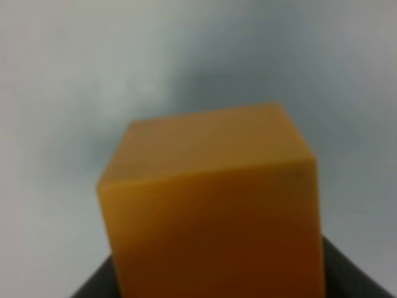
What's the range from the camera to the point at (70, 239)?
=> 7 inches, roughly.
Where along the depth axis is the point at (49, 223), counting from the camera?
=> Approximately 7 inches.
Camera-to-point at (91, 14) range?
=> 7 inches or so.
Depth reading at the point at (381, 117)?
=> I'd say 7 inches.
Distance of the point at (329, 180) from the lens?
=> 7 inches.
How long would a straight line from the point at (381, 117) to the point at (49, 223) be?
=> Straight line: 6 inches.
